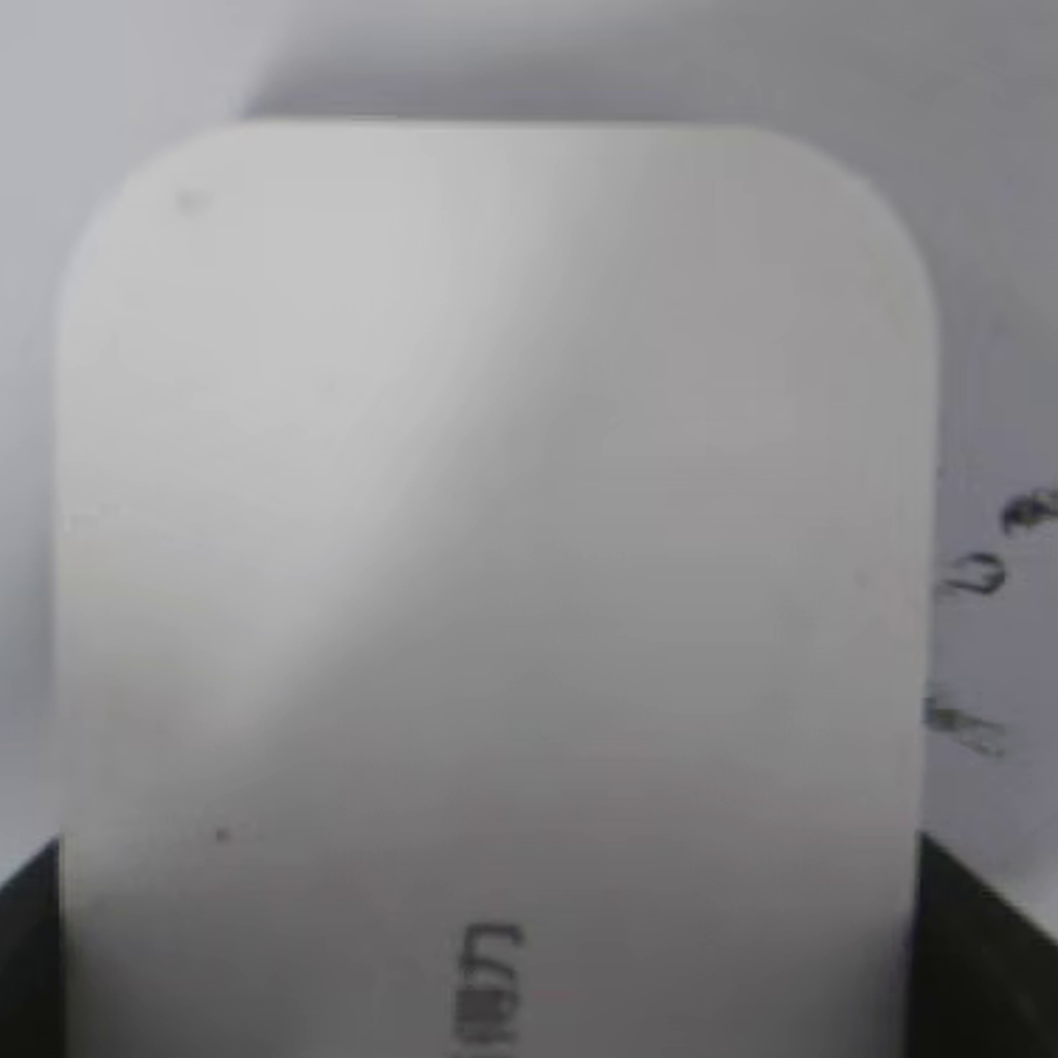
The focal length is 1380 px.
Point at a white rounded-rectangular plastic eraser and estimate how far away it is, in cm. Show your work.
Location: (496, 451)
Endpoints: (63, 735), (918, 735)
Size in the image = 918 - 63 = 855 px
Real size ~ 5.8 cm
Depth = focal length * real size / size in the image = 1380 * 5.8 / 855 = 9.4 cm
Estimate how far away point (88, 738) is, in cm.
9.2
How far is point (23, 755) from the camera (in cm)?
14.6
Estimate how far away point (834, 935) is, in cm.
9.5
